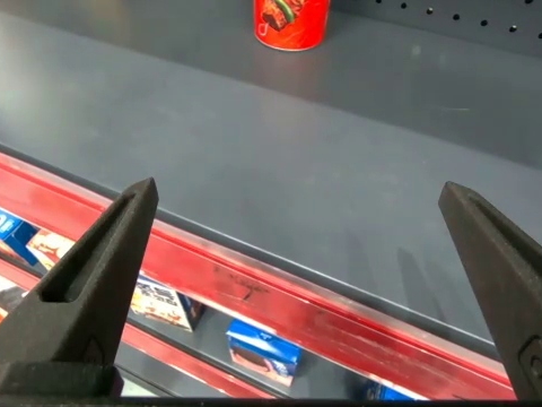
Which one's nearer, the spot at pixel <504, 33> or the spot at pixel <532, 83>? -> the spot at pixel <532, 83>
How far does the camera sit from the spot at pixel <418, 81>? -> about 31.2 cm
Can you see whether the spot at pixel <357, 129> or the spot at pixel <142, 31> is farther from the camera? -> the spot at pixel <142, 31>
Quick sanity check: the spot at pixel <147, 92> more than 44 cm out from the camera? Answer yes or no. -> no
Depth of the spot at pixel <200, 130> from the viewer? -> about 27.8 cm
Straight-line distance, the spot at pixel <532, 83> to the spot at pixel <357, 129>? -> about 16.8 cm
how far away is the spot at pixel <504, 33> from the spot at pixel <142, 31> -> about 36.0 cm
